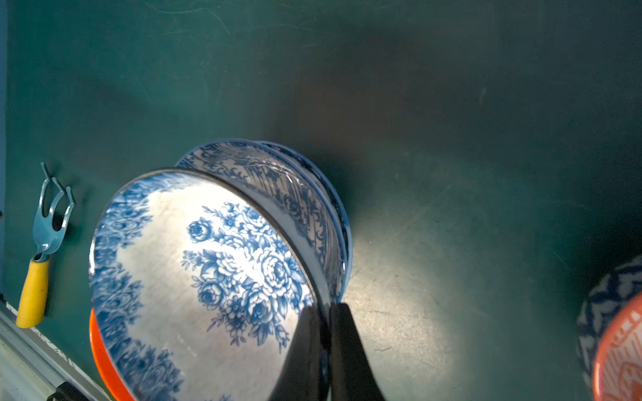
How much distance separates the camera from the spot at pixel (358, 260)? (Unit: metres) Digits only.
0.194
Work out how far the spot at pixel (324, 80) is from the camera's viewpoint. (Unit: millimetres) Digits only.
182
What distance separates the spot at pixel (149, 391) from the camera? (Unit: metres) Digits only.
0.118
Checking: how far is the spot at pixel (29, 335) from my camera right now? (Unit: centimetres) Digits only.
37.7
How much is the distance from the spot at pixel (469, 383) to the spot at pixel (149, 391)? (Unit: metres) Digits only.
0.204
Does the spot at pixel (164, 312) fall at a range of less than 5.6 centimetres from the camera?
No
